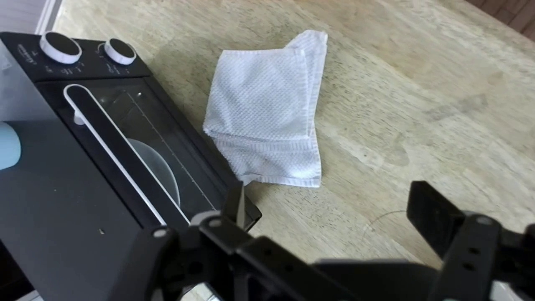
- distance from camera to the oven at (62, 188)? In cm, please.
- 34.2 cm
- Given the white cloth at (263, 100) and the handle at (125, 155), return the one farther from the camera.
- The white cloth
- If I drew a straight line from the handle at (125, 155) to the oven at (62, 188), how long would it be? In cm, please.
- 9.9 cm
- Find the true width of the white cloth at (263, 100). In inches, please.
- 6.6 in
